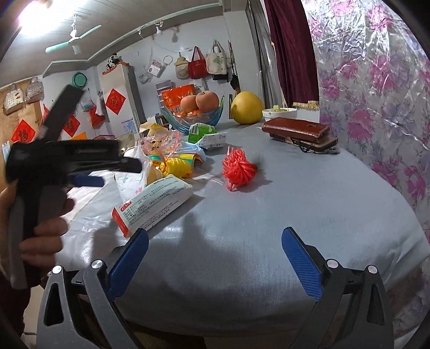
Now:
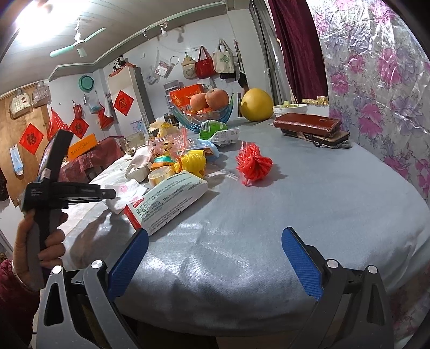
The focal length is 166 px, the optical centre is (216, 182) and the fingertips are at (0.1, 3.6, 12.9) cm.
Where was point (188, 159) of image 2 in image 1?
[173, 162]
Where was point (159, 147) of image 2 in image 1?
[147, 146]
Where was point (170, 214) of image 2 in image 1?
[156, 217]
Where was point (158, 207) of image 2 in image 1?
[144, 211]
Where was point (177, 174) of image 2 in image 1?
[163, 179]
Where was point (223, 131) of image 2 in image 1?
[211, 135]
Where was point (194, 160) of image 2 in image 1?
[181, 163]
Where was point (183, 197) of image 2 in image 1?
[169, 201]
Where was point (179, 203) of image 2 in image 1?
[165, 207]
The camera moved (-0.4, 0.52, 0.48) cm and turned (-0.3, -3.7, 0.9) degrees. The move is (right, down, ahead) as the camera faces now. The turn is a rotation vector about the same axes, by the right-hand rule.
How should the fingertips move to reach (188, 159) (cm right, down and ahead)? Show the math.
Match in image 1: (173, 162)
Lens distortion: small
Without the rotation = (173, 162) rotated by (0.3, 3.7, -0.9) degrees = (184, 162)
Shift in x = 184 - 188 = -4 px, too small to triangulate
Depth by eye ≈ 24.3 cm
Right of the camera ≈ -4.1 cm
Down from the camera ≈ -3.6 cm
From the fingertips = (right, down, depth) - fingertips = (-4.1, -3.6, 24.3) - (0.1, 3.6, 12.9) = (-4.2, -7.2, 11.4) cm
Between the fingers? no
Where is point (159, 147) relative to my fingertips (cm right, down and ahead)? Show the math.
Match in image 1: (147, 146)
Lens distortion: small
Without the rotation = (147, 146) rotated by (0.3, 3.7, -0.9) degrees = (159, 147)
Shift in x = 159 - 159 = 0 px, too small to triangulate
Depth by eye ≈ 32.3 cm
Right of the camera ≈ -11.7 cm
Down from the camera ≈ -7.3 cm
From the fingertips = (right, down, depth) - fingertips = (-11.7, -7.3, 32.3) - (0.1, 3.6, 12.9) = (-11.8, -10.9, 19.4) cm
Between the fingers? no
